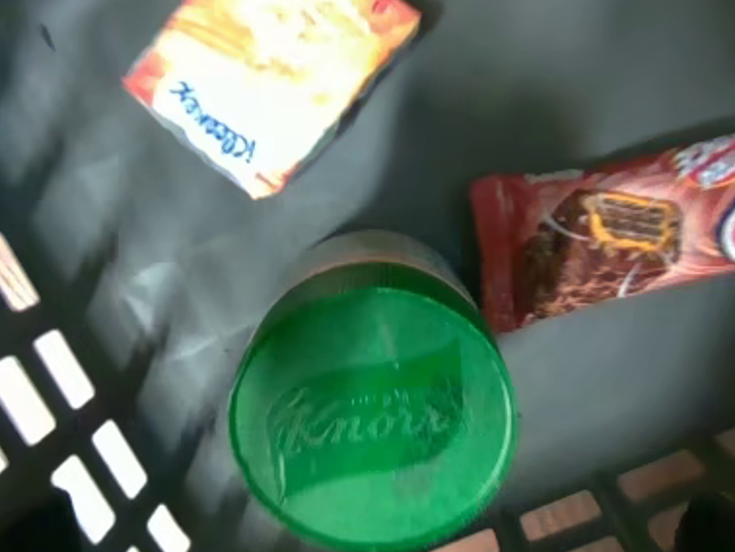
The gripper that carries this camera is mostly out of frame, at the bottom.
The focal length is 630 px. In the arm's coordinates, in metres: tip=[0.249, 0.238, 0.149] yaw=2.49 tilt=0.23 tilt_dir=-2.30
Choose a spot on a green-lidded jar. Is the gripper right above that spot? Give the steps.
Green-lidded jar: at (372, 418)
Where the gripper would land: (364, 406)
Offset right in the image ≈ 0.002 m
Offset up in the image ≈ -0.003 m
Image right, in the arm's axes = (cos(yaw), sin(yaw)) = (cos(2.49), sin(2.49)) = (-0.795, 0.606)
Image up, in the arm's axes = (-sin(yaw), cos(yaw)) = (-0.606, -0.795)
Move = offset right × image right + offset up × image up = 0.002 × (-0.795, 0.606) + (-0.003) × (-0.606, -0.795) = (0.000, 0.004) m
New position = tip + move = (0.249, 0.238) + (0.000, 0.004) = (0.249, 0.242) m
Length of the move = √(0.000² + 0.004²) = 0.004 m
Lined up (within 0.02 m)? 0.004 < 0.02, so yes
